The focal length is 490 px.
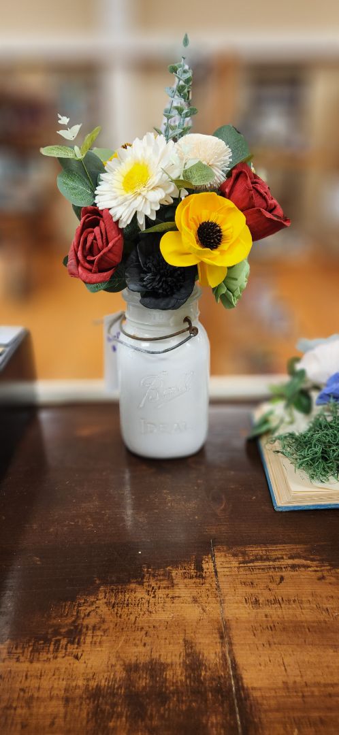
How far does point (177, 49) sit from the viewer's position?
5.95 feet

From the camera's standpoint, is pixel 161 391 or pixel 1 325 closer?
pixel 161 391

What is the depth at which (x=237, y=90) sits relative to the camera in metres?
2.11

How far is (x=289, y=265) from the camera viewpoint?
11.0ft

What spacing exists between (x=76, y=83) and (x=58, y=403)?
305cm

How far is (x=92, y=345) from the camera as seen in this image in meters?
2.50

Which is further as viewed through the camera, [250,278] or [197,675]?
[250,278]

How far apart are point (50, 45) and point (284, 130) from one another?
55.7 inches

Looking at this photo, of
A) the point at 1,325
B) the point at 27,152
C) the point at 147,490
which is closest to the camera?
the point at 147,490

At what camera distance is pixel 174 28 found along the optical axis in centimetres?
334

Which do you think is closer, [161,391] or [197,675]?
[197,675]

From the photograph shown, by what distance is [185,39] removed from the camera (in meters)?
0.60

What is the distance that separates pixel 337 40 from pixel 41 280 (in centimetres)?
225

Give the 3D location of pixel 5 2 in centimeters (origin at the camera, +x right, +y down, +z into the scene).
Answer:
(-116, -258, 344)

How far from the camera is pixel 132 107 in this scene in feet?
9.71

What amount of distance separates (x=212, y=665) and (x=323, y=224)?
11.1 ft

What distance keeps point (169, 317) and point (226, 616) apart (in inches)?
15.2

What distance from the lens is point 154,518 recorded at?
689mm

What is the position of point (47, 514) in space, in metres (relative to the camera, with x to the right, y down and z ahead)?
(-0.17, 0.21, 0.70)

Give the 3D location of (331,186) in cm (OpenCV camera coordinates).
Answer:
(106, -118, 317)

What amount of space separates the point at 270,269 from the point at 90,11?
87.4 inches

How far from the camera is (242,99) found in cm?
288

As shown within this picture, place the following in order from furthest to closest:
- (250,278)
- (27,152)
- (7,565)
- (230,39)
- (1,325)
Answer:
(27,152) > (250,278) > (230,39) > (1,325) > (7,565)
